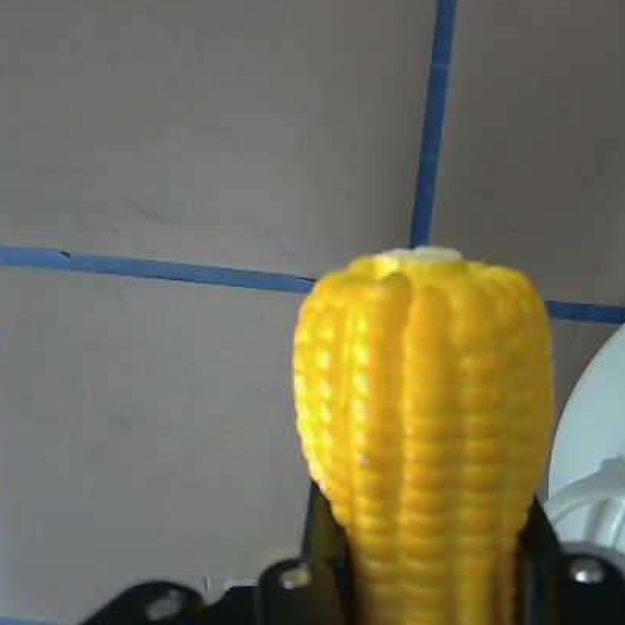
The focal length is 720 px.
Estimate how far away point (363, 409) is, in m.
0.128
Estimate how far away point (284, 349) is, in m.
0.400
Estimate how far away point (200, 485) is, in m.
0.421
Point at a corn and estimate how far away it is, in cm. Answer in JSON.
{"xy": [424, 391], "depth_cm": 12.5}
